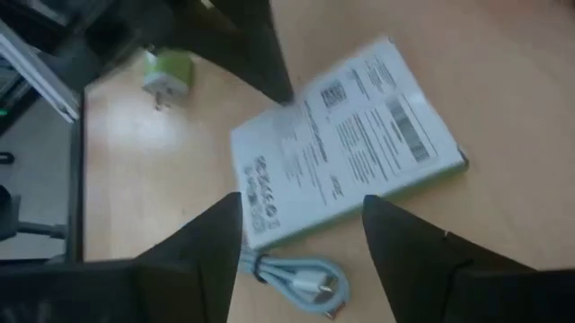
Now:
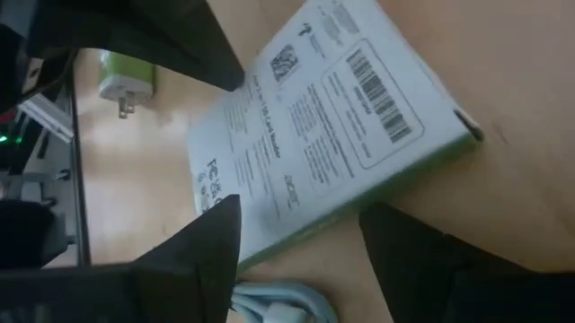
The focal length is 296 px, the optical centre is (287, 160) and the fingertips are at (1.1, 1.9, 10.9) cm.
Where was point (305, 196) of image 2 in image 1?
[349, 191]
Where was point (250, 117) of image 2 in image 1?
[299, 128]
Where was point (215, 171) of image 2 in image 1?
[263, 166]
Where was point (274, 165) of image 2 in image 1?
[321, 166]
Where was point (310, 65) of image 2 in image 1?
[356, 101]
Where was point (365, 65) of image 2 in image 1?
[400, 109]
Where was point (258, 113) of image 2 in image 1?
[307, 127]
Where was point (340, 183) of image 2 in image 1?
[377, 184]
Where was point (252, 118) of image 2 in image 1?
[302, 130]
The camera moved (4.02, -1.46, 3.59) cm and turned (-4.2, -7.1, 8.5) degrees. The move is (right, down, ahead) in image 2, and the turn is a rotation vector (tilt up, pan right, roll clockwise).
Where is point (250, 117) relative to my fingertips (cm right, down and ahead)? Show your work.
Same point in image 1: (299, 128)
Lens distortion: small
With the camera's turn undone = (299, 128) rotated by (4.2, 7.1, -8.5) degrees = (330, 101)
Parallax in x = 330 − 250 = 80 px
Pixels from centre = 330 − 287 = 43 px
Depth = (focal length × move right − pixels from centre × move ahead) ÷ parallax = (296 × 4.02 − 43 × 3.59) ÷ 80 = (1189.92 − 154.37) ÷ 80 = 1035.55 ÷ 80 = 12.9 cm
Right of the camera = (x − centre x) × depth ÷ focal length = (250 − 287) × 12.9 ÷ 296 = -1.6 cm
Down from the camera = (y − centre y) × depth ÷ focal length = (117 − 160) × 12.9 ÷ 296 = -1.9 cm
Offset = (right, down, depth) − fingertips = (-1.6, -1.9, 12.9) − (1.1, 1.9, 10.9) = (-2.7, -3.8, 2.0) cm
Between the fingers? no
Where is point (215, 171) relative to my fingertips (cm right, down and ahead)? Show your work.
Same point in image 1: (263, 166)
Lens distortion: small
With the camera's turn undone = (263, 166) rotated by (4.2, 7.1, -8.5) degrees = (299, 145)
Parallax in x = 299 − 215 = 84 px
Pixels from centre = 299 − 287 = 12 px
Depth = (focal length × move right − pixels from centre × move ahead) ÷ parallax = (296 × 4.02 − 12 × 3.59) ÷ 84 = (1189.92 − 43.08) ÷ 84 = 1146.84 ÷ 84 = 13.7 cm
Right of the camera = (x − centre x) × depth ÷ focal length = (215 − 287) × 13.7 ÷ 296 = -3.3 cm
Down from the camera = (y − centre y) × depth ÷ focal length = (171 − 160) × 13.7 ÷ 296 = 0.5 cm
Offset = (right, down, depth) − fingertips = (-3.3, 0.5, 13.7) − (1.1, 1.9, 10.9) = (-4.4, -1.4, 2.8) cm
Between the fingers? no
